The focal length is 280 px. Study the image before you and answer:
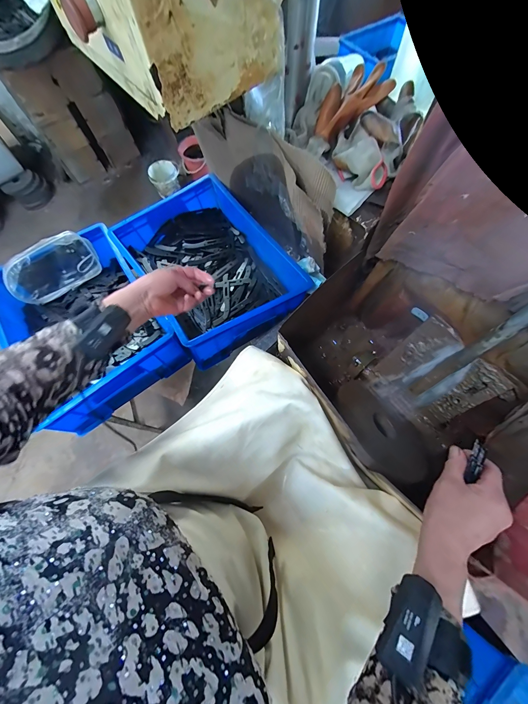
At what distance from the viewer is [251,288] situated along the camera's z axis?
68.6cm

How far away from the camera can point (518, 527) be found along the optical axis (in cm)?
36.4

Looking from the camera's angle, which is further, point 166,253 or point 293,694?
point 166,253

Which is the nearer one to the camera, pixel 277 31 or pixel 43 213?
pixel 277 31

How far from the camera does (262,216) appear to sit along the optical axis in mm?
681

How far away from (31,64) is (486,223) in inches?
77.33

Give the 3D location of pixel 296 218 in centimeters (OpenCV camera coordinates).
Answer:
(5.9, -24.2, 49.7)

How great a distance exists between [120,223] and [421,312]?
0.700 m

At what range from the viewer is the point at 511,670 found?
0.360m

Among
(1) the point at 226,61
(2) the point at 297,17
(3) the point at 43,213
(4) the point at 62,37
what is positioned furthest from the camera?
(3) the point at 43,213

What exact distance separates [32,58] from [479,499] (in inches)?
83.88

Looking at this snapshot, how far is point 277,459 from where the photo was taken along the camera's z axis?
443mm

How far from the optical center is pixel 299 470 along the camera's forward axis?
47.0cm

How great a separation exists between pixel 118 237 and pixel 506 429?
0.892 m

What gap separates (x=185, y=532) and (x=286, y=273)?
52.3cm

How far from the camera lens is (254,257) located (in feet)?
2.334

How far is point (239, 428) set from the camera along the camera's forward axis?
1.268ft

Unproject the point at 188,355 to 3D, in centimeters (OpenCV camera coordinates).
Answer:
(-16.9, 0.7, 61.4)

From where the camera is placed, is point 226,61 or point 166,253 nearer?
point 226,61

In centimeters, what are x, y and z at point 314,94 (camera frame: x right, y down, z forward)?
(8.9, -45.7, 48.8)

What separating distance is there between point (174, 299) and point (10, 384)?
0.236 m

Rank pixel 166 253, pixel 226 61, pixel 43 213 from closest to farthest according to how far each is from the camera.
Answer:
pixel 226 61 → pixel 166 253 → pixel 43 213

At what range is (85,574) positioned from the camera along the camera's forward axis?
0.171m
